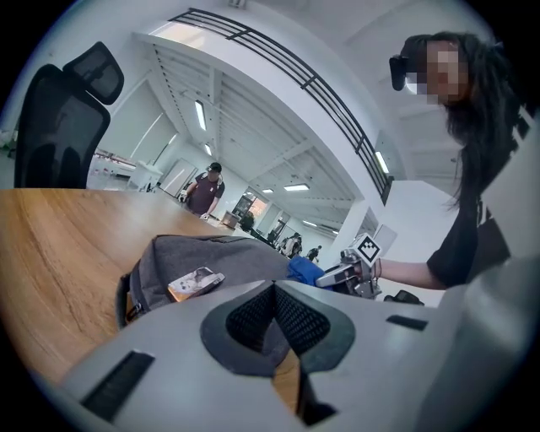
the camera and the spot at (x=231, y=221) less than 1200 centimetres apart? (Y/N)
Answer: Y
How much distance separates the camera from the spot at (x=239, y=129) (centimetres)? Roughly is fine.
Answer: 277 centimetres
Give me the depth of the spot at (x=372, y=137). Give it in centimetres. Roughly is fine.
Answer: 233 centimetres
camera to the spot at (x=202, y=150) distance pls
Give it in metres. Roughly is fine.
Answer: 4.86 metres
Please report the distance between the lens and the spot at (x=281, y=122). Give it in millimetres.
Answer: 1951 millimetres
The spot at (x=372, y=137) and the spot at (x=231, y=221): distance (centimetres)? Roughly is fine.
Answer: 514 centimetres
